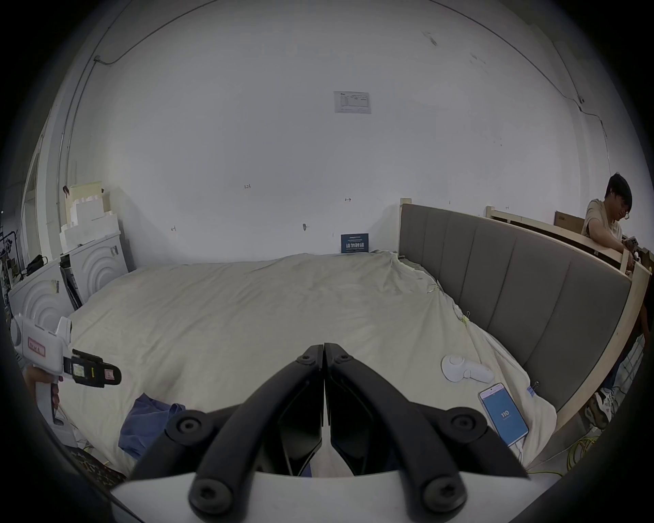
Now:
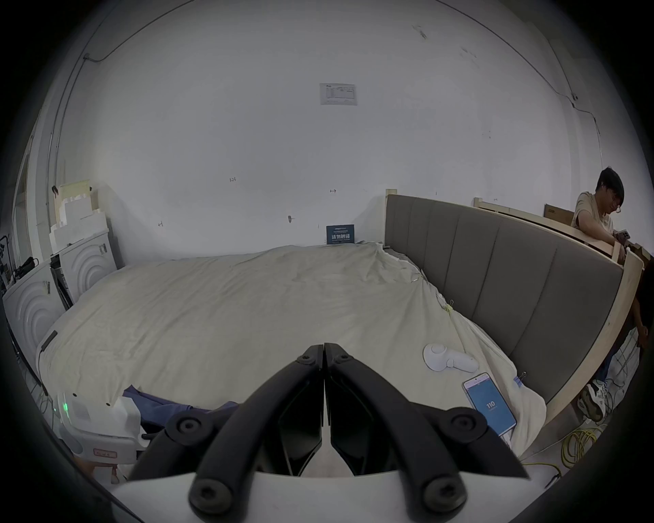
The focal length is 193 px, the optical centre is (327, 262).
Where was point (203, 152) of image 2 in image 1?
[217, 158]
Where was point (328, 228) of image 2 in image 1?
[343, 236]
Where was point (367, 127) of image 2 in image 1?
[381, 136]
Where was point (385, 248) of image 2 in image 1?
[400, 258]
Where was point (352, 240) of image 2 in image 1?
[366, 249]
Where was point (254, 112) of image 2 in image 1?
[269, 119]
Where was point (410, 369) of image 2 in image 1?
[429, 380]
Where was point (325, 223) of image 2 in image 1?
[340, 231]
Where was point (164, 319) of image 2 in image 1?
[178, 326]
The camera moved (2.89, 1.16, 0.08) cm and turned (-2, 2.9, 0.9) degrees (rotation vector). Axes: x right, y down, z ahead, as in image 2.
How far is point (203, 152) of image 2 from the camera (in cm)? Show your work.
Same point in image 1: (217, 158)
Lens distortion: too large to triangulate
Depth ≈ 93.4 cm
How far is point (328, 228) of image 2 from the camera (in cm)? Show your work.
Same point in image 1: (343, 236)
Lens distortion: small
Corrected for the turn = (343, 236) rotated by (2, -2.9, -0.9) degrees = (333, 229)
Shift in x = 333 − 328 = 5 px, too small to triangulate
Depth ≈ 121.2 cm
